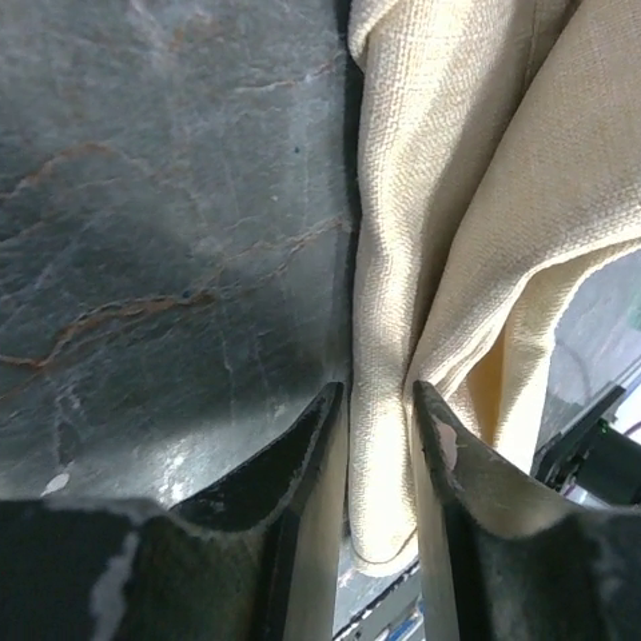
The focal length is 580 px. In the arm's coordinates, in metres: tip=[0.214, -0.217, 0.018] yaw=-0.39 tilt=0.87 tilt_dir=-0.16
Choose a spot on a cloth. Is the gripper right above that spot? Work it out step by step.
Cloth: pixel (585, 126)
Going straight down, the gripper lands at: (367, 388)
Gap right in the image ≈ 0.038 m
Gap up in the image ≈ 0.065 m
Image right, in the arm's axes = (cos(yaw), sin(yaw)) = (cos(-0.39), sin(-0.39)) = (0.925, -0.380)
Image up, in the arm's axes = (-sin(yaw), cos(yaw)) = (0.380, 0.925)
Move = gap right × image right + gap up × image up = 0.038 × (0.925, -0.380) + 0.065 × (0.380, 0.925) = (0.060, 0.046) m
Target = tip + move = (0.214, -0.217) + (0.060, 0.046) = (0.274, -0.171) m
Distance to move = √(0.060² + 0.046²) = 0.076 m
Lined up (within 0.02 m)? 0.076 ≥ 0.02, so no
